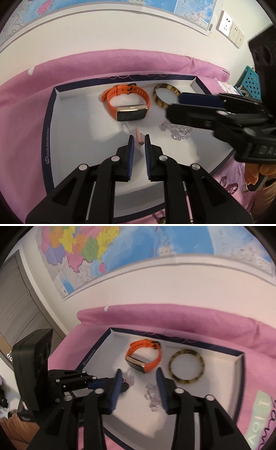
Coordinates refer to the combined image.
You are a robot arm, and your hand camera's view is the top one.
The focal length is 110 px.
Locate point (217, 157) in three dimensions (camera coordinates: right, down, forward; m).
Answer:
(0.141, 0.082, 0.138)

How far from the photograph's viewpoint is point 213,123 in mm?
63

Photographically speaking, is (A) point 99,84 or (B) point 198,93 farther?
(B) point 198,93

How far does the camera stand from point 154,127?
0.15m

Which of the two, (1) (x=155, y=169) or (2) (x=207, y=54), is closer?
(1) (x=155, y=169)

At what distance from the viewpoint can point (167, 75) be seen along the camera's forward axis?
193 mm

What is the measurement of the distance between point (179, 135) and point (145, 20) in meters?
0.23

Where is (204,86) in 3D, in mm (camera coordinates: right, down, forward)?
(150, -58, 205)

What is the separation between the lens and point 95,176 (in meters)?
0.06

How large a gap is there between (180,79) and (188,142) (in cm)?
13.4

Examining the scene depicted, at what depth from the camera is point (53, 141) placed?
99mm

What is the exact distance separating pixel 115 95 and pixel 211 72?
38.5 centimetres

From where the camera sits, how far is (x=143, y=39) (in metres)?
0.20

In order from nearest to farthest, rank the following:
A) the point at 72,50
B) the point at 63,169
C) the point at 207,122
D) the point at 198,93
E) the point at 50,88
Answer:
the point at 207,122, the point at 63,169, the point at 50,88, the point at 72,50, the point at 198,93

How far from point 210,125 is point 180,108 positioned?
0.094ft

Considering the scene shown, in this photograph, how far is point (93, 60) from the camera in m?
0.19

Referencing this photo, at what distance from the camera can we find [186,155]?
134mm
